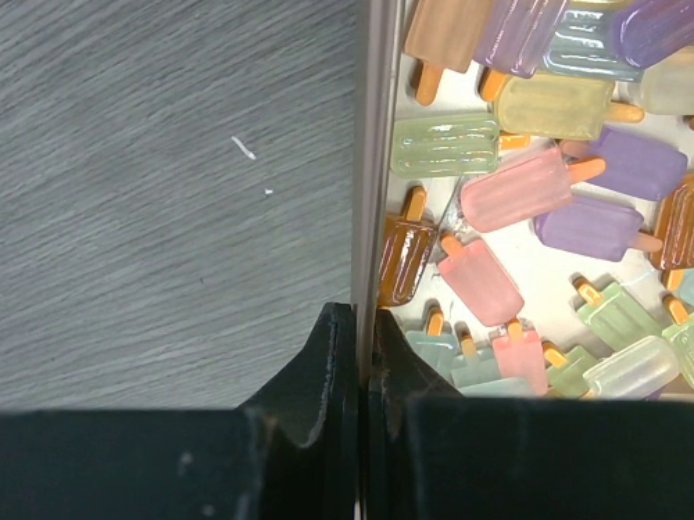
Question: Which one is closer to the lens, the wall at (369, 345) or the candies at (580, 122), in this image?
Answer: Pretty sure it's the wall.

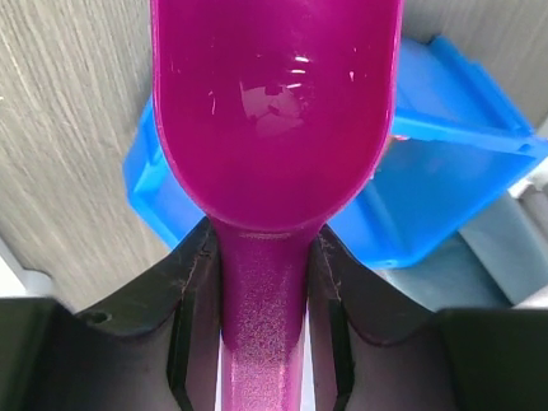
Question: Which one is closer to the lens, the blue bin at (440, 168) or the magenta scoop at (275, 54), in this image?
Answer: Pretty sure it's the magenta scoop.

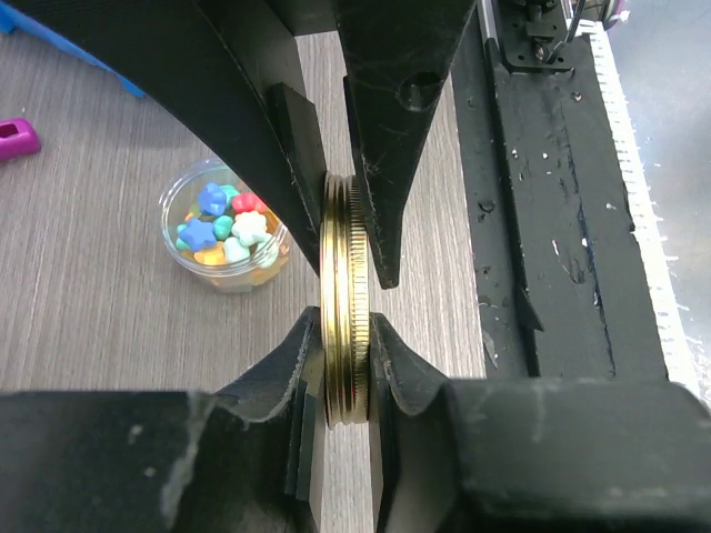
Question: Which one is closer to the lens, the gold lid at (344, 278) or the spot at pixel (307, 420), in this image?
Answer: Pretty sure it's the spot at pixel (307, 420).

